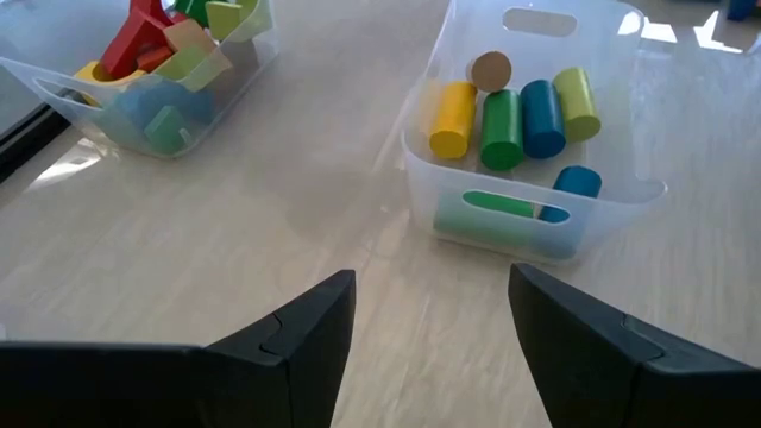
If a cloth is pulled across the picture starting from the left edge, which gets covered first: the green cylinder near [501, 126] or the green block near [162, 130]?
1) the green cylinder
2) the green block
2)
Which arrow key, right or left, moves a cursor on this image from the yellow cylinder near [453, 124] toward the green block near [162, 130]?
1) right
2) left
2)
